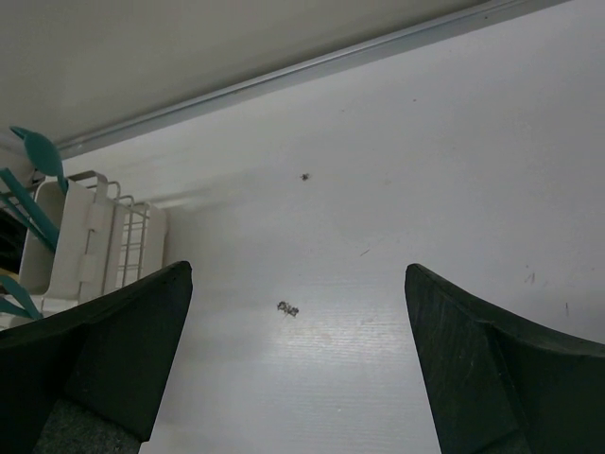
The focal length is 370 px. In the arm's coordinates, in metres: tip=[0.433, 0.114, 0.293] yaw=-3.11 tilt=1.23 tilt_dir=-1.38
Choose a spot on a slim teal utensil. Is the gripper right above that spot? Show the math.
Slim teal utensil: at (39, 217)
Where the gripper would land: (418, 319)
Gap right in the picture ~ -0.315 m
Gap up in the picture ~ 0.092 m
Picture right, in the arm's axes = (cos(yaw), sin(yaw)) = (cos(-3.11), sin(-3.11)) = (-1.000, -0.032)
Picture up, in the arm's axes = (-sin(yaw), cos(yaw)) = (0.032, -1.000)
Move = gap right * picture right + gap up * picture up = -0.315 * (-1.000, -0.032) + 0.092 * (0.032, -1.000) = (0.318, -0.082) m
New position = tip + move = (0.433, 0.114) + (0.318, -0.082) = (0.751, 0.032) m
Length of the move = sqrt(0.318**2 + (-0.082)**2) = 0.328 m
Lined up (within 0.02 m)? 0.328 >= 0.02, so no
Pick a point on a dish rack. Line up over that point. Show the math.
Dish rack: at (112, 235)
Where the gripper would land: (418, 319)
Gap right in the picture ~ -0.333 m
Gap up in the picture ~ 0.101 m
Picture right, in the arm's axes = (cos(yaw), sin(yaw)) = (cos(-3.11), sin(-3.11)) = (-1.000, -0.032)
Picture up, in the arm's axes = (-sin(yaw), cos(yaw)) = (0.032, -1.000)
Move = gap right * picture right + gap up * picture up = -0.333 * (-1.000, -0.032) + 0.101 * (0.032, -1.000) = (0.336, -0.090) m
New position = tip + move = (0.433, 0.114) + (0.336, -0.090) = (0.769, 0.024) m
Length of the move = sqrt(0.336**2 + (-0.090)**2) = 0.348 m
Lined up already (within 0.02 m)? 0.348 >= 0.02, so no
